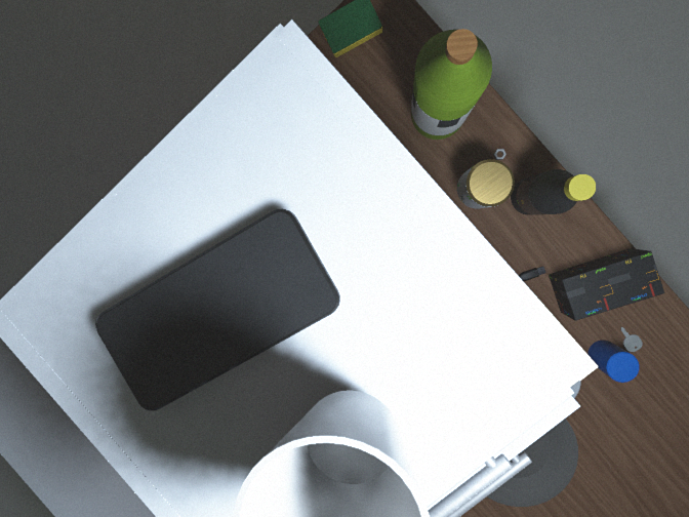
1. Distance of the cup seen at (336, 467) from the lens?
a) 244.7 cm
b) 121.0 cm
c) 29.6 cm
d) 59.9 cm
c
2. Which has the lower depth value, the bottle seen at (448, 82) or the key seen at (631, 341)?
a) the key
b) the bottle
b
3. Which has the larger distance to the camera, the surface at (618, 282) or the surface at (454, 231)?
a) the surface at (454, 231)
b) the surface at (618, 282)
b
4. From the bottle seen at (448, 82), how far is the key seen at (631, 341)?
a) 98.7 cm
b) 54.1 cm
b
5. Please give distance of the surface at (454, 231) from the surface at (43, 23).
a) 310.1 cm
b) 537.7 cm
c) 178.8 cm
c
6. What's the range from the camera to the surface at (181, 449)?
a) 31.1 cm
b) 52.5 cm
a
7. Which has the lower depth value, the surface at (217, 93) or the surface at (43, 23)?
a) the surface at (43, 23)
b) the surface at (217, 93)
b
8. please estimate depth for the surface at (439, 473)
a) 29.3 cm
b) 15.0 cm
a
